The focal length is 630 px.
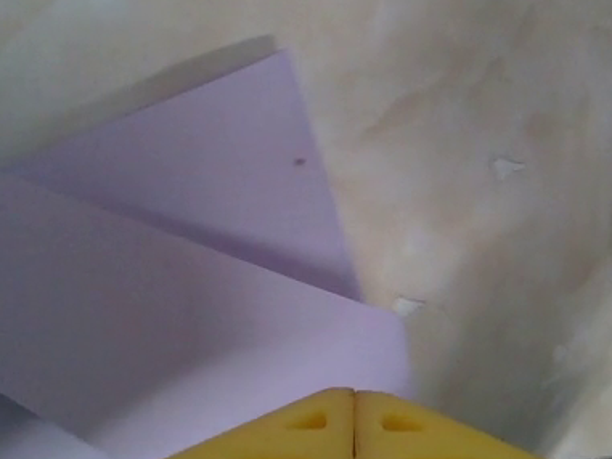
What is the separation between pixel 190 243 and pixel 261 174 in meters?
0.020

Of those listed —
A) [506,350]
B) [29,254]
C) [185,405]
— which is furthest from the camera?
[506,350]

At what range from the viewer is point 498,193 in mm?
175

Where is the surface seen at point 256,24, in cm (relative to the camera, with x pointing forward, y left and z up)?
(11.8, 0.9, 3.9)

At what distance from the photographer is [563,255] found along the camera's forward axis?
0.203 m

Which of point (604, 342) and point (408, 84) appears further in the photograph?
point (604, 342)

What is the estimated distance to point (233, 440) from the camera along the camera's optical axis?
0.252ft

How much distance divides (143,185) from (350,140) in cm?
4.8

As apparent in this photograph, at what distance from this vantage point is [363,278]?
14.5cm

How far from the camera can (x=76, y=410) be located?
10.4cm

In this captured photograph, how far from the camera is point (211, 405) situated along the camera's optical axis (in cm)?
12.0

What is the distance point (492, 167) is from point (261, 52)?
8.1 centimetres

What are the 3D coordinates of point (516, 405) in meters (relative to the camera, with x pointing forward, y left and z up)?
(0.194, -0.065, -0.054)

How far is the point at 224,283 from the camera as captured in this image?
4.68 inches

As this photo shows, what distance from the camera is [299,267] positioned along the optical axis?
132 millimetres

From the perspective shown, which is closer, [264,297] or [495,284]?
[264,297]

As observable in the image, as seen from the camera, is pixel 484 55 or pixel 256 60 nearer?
pixel 256 60

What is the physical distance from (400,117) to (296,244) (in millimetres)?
41

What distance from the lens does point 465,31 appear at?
158mm

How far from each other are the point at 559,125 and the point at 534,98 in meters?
0.018

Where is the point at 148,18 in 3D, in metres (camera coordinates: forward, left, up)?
(0.105, 0.026, 0.035)

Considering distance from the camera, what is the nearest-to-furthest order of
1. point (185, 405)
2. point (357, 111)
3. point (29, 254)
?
point (29, 254) → point (185, 405) → point (357, 111)

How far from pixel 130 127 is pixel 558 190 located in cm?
14.2
